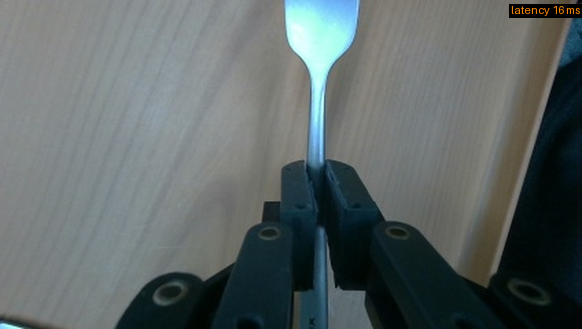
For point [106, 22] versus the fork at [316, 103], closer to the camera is the fork at [316, 103].
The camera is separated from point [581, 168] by 168 millimeters.
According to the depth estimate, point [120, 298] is 125 millimeters from the camera.
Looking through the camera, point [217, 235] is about 129 millimeters away.
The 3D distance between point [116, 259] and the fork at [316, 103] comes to 107 millimeters.
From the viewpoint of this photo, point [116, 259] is 125 millimeters away.
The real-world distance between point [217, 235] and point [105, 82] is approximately 81 millimeters.
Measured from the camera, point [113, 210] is 125 millimeters away.
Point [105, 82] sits 126 millimeters from the camera.
